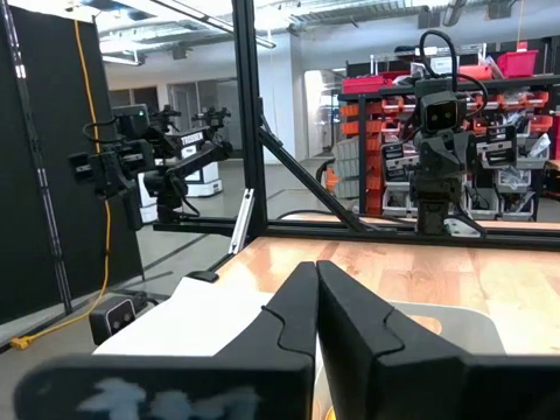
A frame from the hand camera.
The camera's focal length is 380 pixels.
Check: the point at (27, 399) nearer than 0.085 m to camera?
Answer:
yes
Could you check which is nearer to the camera, the point at (524, 85) or the point at (118, 299)?
Answer:
the point at (118, 299)
Next: the point at (182, 257) or the point at (166, 21), which is closer to the camera?
Answer:
the point at (182, 257)
From this vantage point, how far off is the point at (546, 133)?
Answer:
about 1.84 m
How far from the camera would you say the point at (539, 310) is?
Answer:
about 0.46 m
